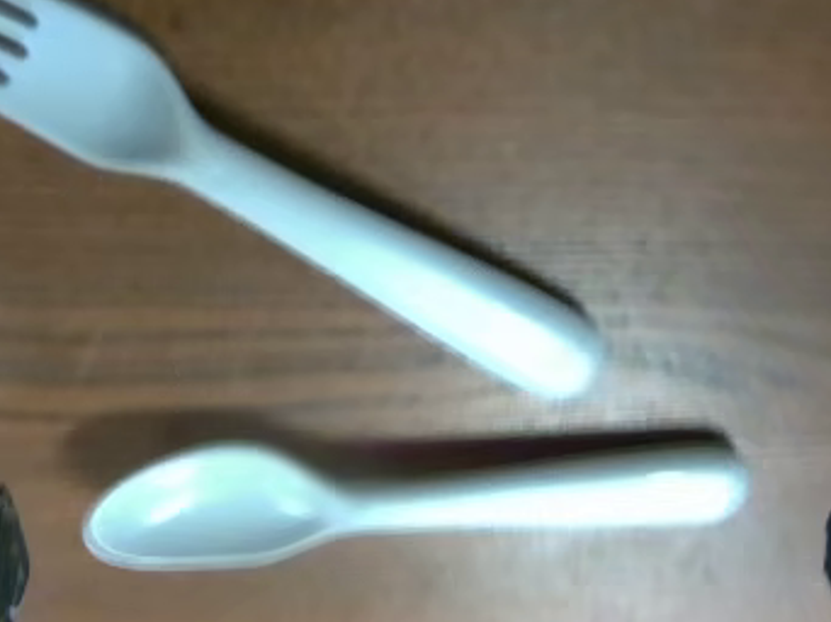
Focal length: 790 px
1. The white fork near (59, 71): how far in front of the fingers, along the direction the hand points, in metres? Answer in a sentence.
The along-axis distance from the fingertips to the white fork near (59, 71) works out to 0.073 m.
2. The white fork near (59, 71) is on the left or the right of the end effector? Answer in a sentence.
The white fork near (59, 71) lies to the gripper's left.
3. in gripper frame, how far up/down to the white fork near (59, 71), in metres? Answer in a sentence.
The TCP, moving up or down in the gripper's frame to center on the white fork near (59, 71), needs to go 0.039 m up.
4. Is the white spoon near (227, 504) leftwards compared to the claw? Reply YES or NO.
YES.
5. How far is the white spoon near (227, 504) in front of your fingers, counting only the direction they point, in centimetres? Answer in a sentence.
Looking down the gripper's axis, the fingertips are behind the white spoon near (227, 504) by 6.6 cm.
